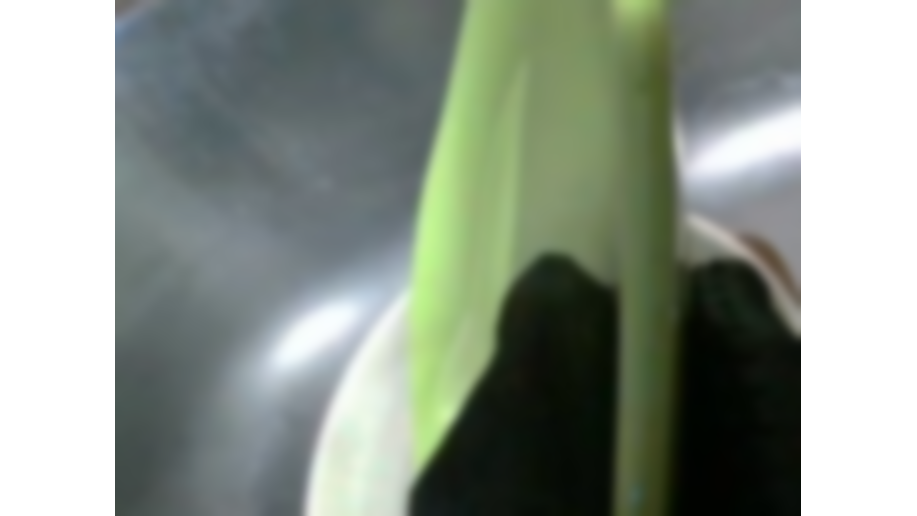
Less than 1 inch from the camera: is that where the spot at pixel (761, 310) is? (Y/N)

N

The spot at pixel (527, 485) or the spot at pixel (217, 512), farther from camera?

The spot at pixel (217, 512)

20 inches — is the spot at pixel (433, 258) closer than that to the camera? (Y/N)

Y

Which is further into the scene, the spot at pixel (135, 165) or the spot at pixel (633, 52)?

The spot at pixel (135, 165)

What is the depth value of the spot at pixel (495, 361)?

3 inches

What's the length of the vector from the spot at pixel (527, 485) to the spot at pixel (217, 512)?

13 inches

